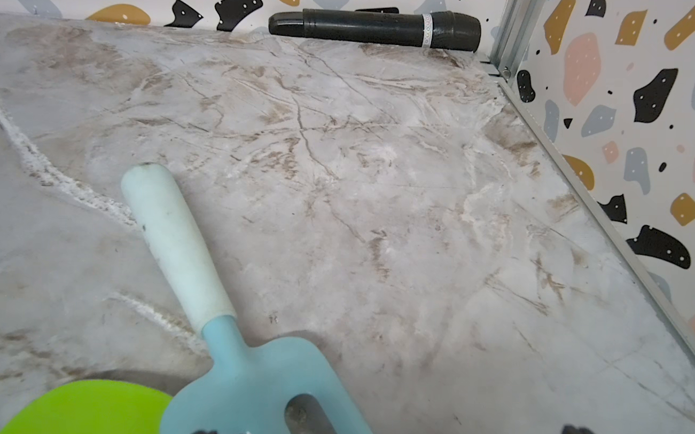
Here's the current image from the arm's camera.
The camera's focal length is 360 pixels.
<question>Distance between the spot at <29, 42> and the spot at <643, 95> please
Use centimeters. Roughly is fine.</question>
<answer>About 50 cm</answer>
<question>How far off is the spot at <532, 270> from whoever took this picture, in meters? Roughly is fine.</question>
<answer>About 0.21 m</answer>
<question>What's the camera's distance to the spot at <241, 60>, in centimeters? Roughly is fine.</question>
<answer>About 34 cm</answer>
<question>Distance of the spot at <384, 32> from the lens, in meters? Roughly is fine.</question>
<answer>About 0.39 m</answer>
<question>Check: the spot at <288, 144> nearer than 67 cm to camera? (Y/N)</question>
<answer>Y</answer>
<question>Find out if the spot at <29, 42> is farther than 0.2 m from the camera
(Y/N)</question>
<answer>Y</answer>
